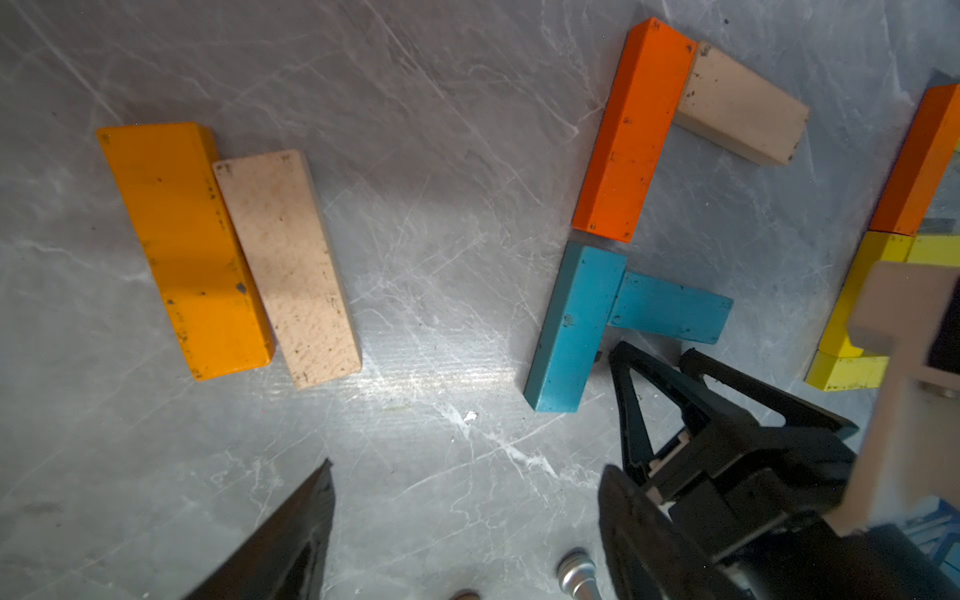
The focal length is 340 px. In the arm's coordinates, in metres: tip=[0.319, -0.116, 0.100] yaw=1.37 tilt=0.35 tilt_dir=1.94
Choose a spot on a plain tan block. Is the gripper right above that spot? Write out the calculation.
Plain tan block: pixel (268, 190)
Going straight down, the gripper lands at: (420, 352)
Error right in the image ≈ -0.055 m
Error up in the image ≈ 0.076 m
Image right, in the arm's axes = (cos(yaw), sin(yaw)) = (cos(1.37), sin(1.37)) = (0.199, 0.980)
Image up, in the arm's axes = (-sin(yaw), cos(yaw)) = (-0.980, 0.199)
Move = error right · image right + error up · image up = -0.055 · (0.199, 0.980) + 0.076 · (-0.980, 0.199) = (-0.085, -0.039) m
Goal = tip + move = (0.319, -0.116) + (-0.085, -0.039) = (0.234, -0.155) m
Distance to move = √((-0.085)² + (-0.039)²) = 0.094 m
Lined up (within 0.02 m)? 0.094 ≥ 0.02, so no
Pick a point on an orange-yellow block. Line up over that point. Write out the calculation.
Orange-yellow block: pixel (158, 157)
Going straight down, the gripper lands at: (420, 352)
Error right in the image ≈ -0.086 m
Error up in the image ≈ 0.086 m
Image right, in the arm's axes = (cos(yaw), sin(yaw)) = (cos(1.37), sin(1.37)) = (0.199, 0.980)
Image up, in the arm's axes = (-sin(yaw), cos(yaw)) = (-0.980, 0.199)
Move = error right · image right + error up · image up = -0.086 · (0.199, 0.980) + 0.086 · (-0.980, 0.199) = (-0.101, -0.067) m
Goal = tip + move = (0.319, -0.116) + (-0.101, -0.067) = (0.218, -0.183) m
Distance to move = √((-0.101)² + (-0.067)²) = 0.121 m
Lined up to begin with (within 0.02 m)? 0.121 ≥ 0.02, so no
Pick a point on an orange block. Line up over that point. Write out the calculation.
Orange block: pixel (658, 51)
Going straight down, the gripper lands at: (420, 352)
Error right in the image ≈ 0.110 m
Error up in the image ≈ 0.131 m
Image right, in the arm's axes = (cos(yaw), sin(yaw)) = (cos(1.37), sin(1.37)) = (0.199, 0.980)
Image up, in the arm's axes = (-sin(yaw), cos(yaw)) = (-0.980, 0.199)
Move = error right · image right + error up · image up = 0.110 · (0.199, 0.980) + 0.131 · (-0.980, 0.199) = (-0.106, 0.134) m
Goal = tip + move = (0.319, -0.116) + (-0.106, 0.134) = (0.213, 0.018) m
Distance to move = √((-0.106)² + 0.134²) = 0.171 m
Lined up to begin with (within 0.02 m)? 0.171 ≥ 0.02, so no
